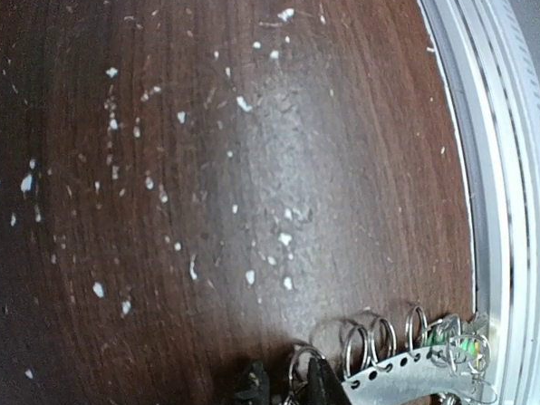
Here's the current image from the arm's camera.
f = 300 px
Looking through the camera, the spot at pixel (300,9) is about 0.110 m away.
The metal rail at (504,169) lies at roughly 0.151 m from the camera.
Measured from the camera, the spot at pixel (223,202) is 0.094 m away.
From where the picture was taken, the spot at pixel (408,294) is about 0.116 m away.
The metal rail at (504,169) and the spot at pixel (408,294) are 0.113 m apart.
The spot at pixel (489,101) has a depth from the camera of 0.152 m.
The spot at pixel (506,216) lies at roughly 0.149 m from the camera.
